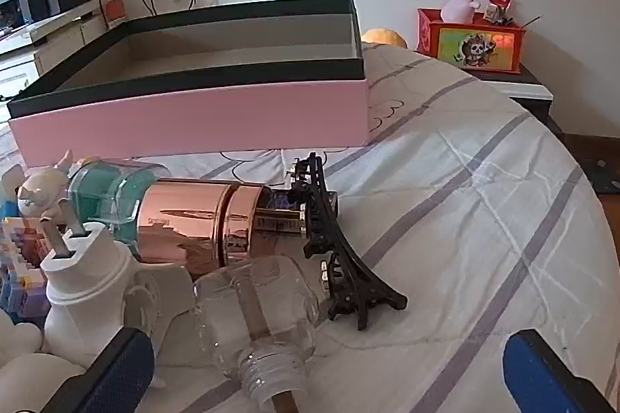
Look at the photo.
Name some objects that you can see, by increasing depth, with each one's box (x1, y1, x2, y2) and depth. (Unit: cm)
1. white plug-in device: [40, 200, 195, 368], 12.7 cm
2. rose gold cylinder: [137, 179, 235, 276], 16.7 cm
3. red toy box: [417, 8, 526, 73], 120.2 cm

